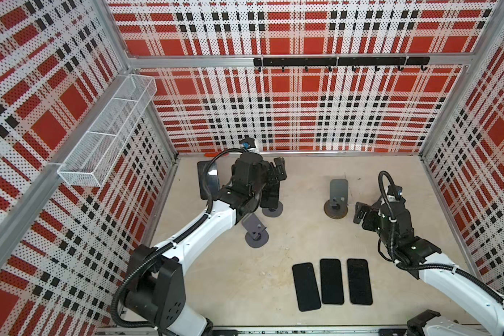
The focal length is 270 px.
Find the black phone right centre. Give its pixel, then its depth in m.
(331, 270), 0.877 m
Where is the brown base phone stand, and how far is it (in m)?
(337, 207), 1.030 m
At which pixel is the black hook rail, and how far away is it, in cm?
(306, 62), 89.7 cm
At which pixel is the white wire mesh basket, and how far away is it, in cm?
(135, 93), 91.2 cm
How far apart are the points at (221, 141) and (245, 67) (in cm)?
39.6
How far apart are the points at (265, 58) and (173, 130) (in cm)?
54.5
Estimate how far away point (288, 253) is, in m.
0.927
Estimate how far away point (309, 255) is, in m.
0.921
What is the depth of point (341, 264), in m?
0.891
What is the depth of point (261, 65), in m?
0.901
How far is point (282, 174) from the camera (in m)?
0.768
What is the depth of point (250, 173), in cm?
63.7
